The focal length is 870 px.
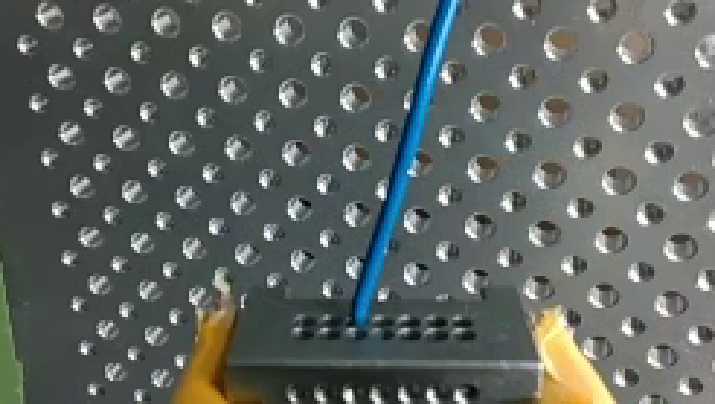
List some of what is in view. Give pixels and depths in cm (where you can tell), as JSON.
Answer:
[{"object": "grey connector", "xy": [385, 361], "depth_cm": 11.2}, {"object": "blue cable", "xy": [425, 91]}]

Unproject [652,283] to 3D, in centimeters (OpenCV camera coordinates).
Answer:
(9.2, 2.5, 27.0)

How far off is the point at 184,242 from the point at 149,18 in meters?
0.079

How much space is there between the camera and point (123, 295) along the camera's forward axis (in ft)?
1.070

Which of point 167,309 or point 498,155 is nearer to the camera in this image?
point 498,155

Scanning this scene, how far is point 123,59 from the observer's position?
0.928 ft

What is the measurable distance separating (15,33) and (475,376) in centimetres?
23.1

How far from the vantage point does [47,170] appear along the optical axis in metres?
0.310

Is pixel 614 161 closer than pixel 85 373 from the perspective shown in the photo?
Yes

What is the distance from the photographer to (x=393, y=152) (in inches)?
10.73

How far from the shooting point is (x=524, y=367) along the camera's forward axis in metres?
0.111

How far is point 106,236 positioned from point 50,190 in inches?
0.99

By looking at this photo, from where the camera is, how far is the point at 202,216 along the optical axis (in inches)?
11.88

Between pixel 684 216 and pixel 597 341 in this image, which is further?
pixel 597 341

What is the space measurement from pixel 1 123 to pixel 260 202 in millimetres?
95

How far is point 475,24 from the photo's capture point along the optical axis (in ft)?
0.818

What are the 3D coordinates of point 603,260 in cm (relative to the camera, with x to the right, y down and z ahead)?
(7.6, 1.8, 27.1)

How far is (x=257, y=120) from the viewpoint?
0.281 m
